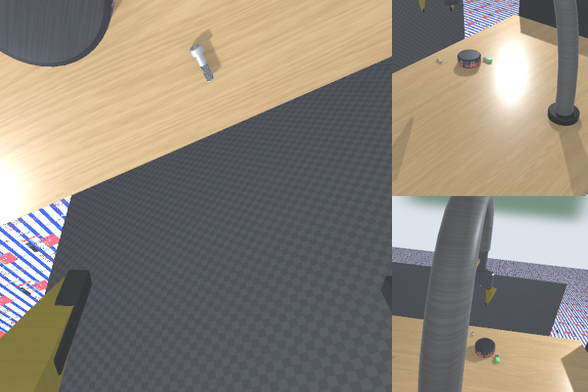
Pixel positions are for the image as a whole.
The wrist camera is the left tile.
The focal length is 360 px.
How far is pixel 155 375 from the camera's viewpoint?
58.0 cm

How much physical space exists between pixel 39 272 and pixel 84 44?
1.444 meters

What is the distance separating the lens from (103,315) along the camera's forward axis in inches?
27.75

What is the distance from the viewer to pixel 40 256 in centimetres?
141.6

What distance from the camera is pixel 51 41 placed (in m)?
0.208

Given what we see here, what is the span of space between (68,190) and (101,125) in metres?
0.077

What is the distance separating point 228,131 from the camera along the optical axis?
3.091ft

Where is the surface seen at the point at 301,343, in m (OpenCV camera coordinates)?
(0.146, 0.203, 0.518)

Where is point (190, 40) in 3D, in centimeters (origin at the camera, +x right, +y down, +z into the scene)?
(-0.4, -11.0, 24.9)

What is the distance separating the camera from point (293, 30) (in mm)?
251

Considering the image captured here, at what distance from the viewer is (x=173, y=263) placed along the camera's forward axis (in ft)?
2.352

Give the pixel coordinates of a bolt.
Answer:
(202, 60)

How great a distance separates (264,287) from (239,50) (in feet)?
1.419

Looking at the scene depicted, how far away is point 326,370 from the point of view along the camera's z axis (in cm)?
48.3
